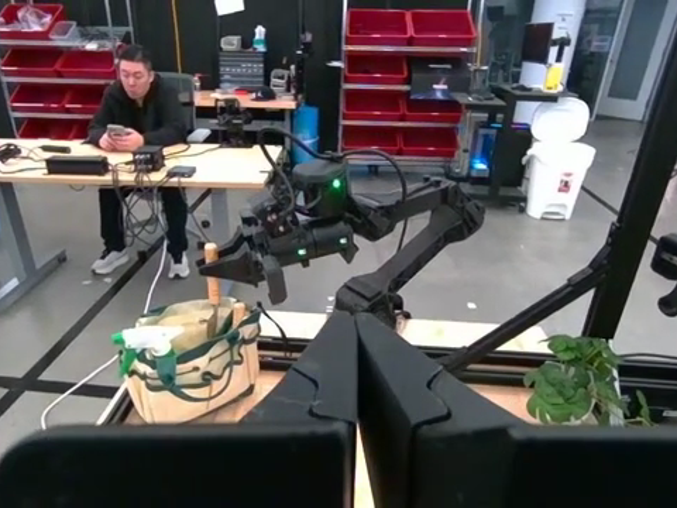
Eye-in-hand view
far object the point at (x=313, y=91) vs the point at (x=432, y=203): The point at (x=313, y=91).
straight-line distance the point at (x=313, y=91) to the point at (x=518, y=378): 4.23 meters.
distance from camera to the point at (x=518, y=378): 0.79 meters.
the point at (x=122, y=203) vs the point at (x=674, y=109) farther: The point at (x=122, y=203).
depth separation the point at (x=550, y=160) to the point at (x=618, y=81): 1.91 meters.
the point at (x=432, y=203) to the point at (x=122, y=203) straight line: 2.32 meters.
